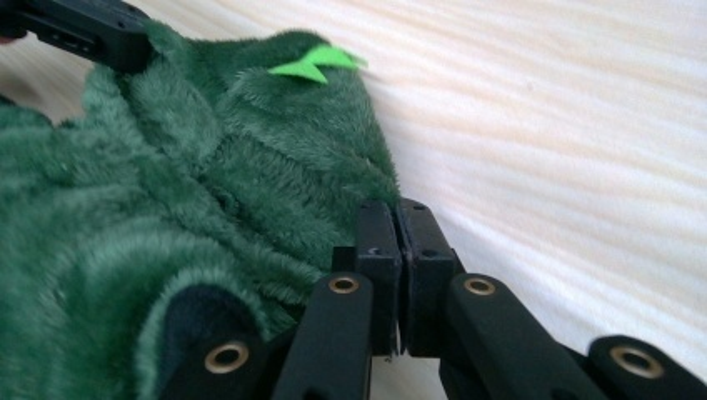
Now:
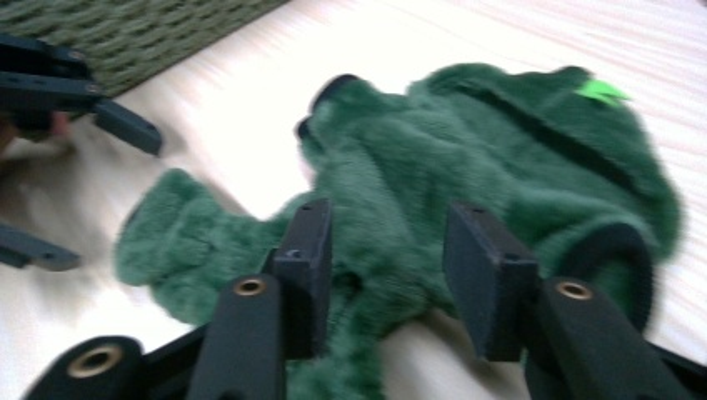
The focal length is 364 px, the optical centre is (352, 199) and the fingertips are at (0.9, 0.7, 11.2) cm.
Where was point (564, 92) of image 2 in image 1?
[251, 73]
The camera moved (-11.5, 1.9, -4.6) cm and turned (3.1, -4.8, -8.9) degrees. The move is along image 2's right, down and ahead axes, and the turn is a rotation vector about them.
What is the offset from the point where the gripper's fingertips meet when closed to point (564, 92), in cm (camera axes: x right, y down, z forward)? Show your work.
In image 1: (251, 73)
Lens distortion: small
Without the rotation = (251, 73) rotated by (-3.1, 4.8, 8.9) degrees = (303, 85)
Shift in x = 303 − 564 = -261 px
Pixels from centre = 303 − 352 = -49 px
Depth = (focal length × move right − pixels from centre × move ahead) / shift = (364 × (-11.5) − (-49) × (-4.6)) / (-261) = (-4186 − 225.4) / (-261) = -4411.4 / (-261) = 16.9 cm
Right of the camera = (x − centre x) × depth / focal length = (564 − 352) × 16.9 / 364 = 9.8 cm
Down from the camera = (y − centre y) × depth / focal length = (92 − 199) × 16.9 / 364 = -5.0 cm
Offset = (right, down, depth) − fingertips = (9.8, -5.0, 16.9) − (0.9, 0.7, 11.2) = (8.9, -5.7, 5.7) cm
Is that point where the fingertips would close? no
